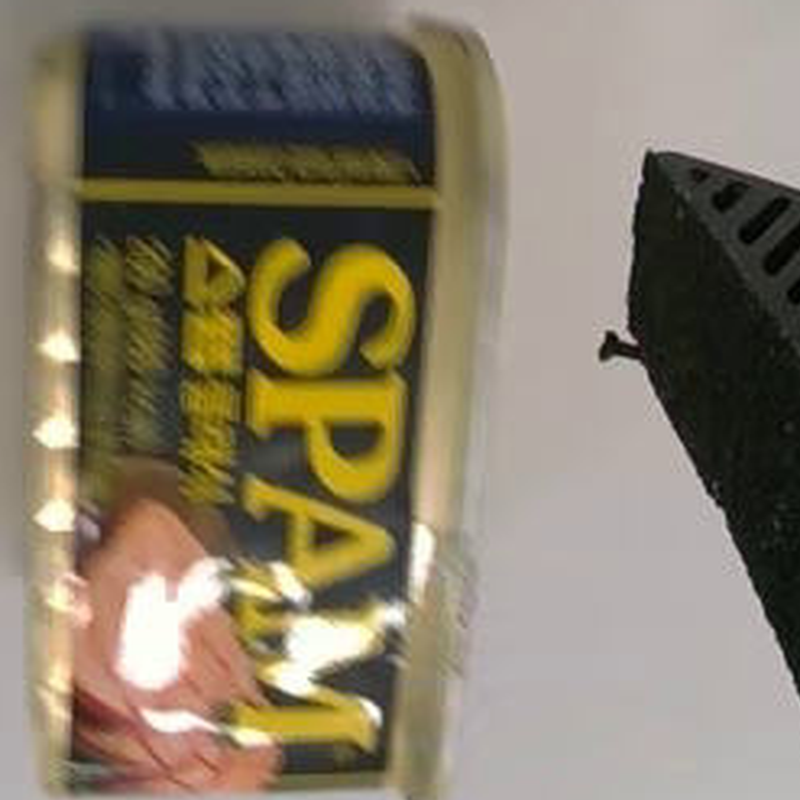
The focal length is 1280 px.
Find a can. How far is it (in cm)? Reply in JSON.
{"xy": [270, 205], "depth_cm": 12.6}
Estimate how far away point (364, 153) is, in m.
0.128
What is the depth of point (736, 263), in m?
0.100
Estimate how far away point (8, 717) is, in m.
0.196
